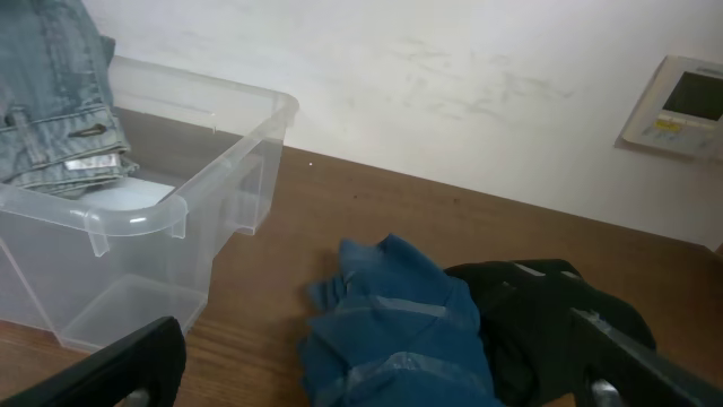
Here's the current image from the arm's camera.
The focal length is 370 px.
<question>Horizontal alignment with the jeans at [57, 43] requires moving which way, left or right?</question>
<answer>Left</answer>
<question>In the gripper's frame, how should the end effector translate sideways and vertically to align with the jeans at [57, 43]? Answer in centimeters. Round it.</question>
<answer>Left: 28 cm / up: 7 cm</answer>
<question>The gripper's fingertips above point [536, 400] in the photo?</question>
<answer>Yes</answer>
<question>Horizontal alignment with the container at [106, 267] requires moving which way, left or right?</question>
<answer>Left</answer>
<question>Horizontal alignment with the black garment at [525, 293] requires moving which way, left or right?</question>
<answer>Right</answer>
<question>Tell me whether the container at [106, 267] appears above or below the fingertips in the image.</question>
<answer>Above</answer>
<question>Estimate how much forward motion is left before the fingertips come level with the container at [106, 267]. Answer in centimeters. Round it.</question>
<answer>About 9 cm</answer>
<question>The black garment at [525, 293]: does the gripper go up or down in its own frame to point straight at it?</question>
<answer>Down</answer>
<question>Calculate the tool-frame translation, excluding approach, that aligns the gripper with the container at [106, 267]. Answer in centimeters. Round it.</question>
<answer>Left: 14 cm / down: 4 cm</answer>
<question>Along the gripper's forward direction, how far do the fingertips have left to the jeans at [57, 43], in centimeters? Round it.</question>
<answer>About 29 cm</answer>
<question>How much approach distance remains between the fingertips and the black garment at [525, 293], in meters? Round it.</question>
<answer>About 0.18 m</answer>
